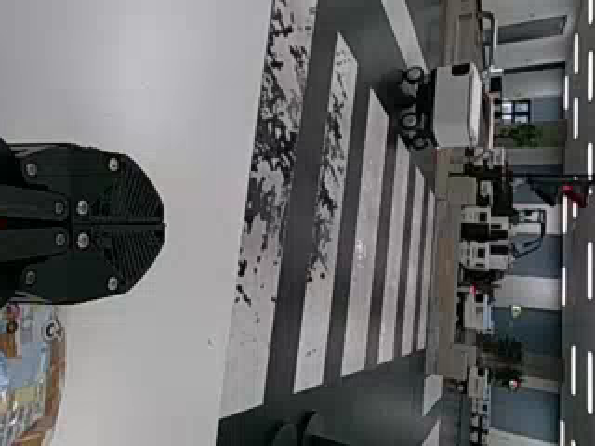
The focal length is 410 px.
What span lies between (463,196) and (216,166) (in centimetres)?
647.7

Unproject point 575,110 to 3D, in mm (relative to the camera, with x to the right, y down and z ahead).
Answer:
(7415, -3011, 10860)

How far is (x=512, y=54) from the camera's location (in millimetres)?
13043

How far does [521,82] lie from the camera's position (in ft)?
43.35

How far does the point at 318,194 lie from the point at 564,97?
13.53m

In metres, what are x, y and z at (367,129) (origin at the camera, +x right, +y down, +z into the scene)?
(0.547, -0.744, 3.209)

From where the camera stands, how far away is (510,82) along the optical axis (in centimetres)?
1336.1

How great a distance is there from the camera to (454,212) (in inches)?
279.74

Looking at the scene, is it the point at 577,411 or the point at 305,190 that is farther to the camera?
the point at 577,411

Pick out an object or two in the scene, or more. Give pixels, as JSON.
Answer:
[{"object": "bag", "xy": [0, 381]}]

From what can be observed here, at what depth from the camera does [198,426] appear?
16.23 inches

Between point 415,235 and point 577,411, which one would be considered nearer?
point 415,235

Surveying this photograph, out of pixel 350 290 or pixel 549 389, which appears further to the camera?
pixel 549 389

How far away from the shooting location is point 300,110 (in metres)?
2.19

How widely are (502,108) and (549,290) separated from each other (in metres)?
5.99

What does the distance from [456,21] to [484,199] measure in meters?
3.56

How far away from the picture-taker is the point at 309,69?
2.29m

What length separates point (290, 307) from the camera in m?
2.18
